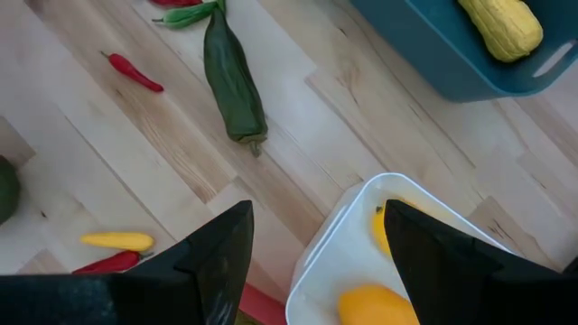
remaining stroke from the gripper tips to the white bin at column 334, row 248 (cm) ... 14.2
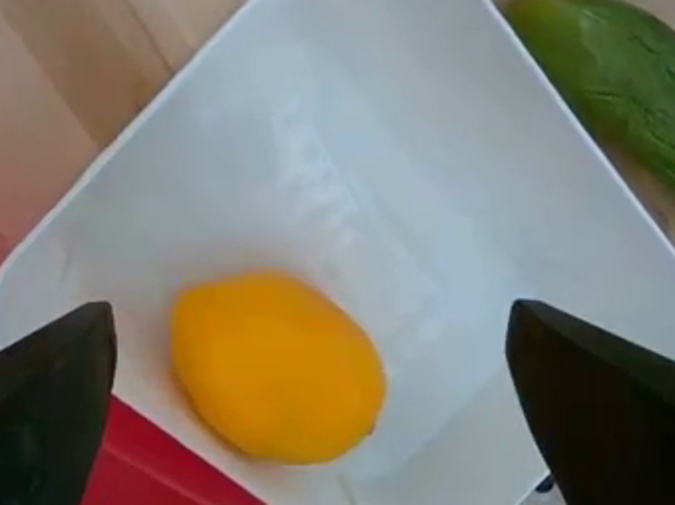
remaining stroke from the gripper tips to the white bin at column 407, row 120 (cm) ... 13.7
